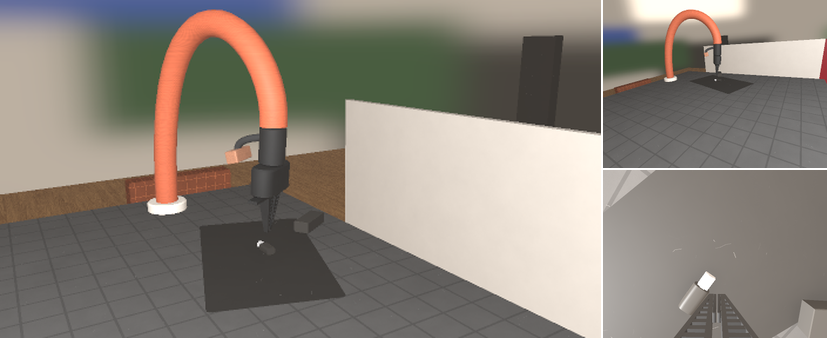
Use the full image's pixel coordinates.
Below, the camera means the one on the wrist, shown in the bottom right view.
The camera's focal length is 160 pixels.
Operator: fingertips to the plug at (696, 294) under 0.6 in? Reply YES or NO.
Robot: NO
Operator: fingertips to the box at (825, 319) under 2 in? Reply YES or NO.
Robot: NO
